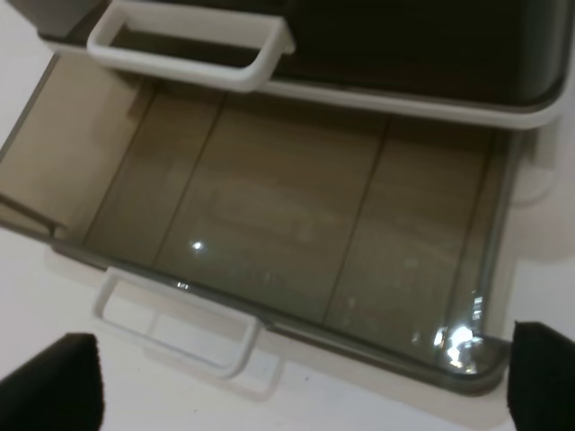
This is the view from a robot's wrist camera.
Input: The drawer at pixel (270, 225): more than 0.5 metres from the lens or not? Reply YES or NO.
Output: NO
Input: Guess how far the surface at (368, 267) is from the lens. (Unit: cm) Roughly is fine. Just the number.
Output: 35
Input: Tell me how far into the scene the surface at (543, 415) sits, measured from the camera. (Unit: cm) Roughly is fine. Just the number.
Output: 11
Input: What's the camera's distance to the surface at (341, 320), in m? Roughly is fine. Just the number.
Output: 0.34
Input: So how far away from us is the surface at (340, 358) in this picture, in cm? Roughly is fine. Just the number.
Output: 33
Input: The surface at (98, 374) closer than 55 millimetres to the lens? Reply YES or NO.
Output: NO
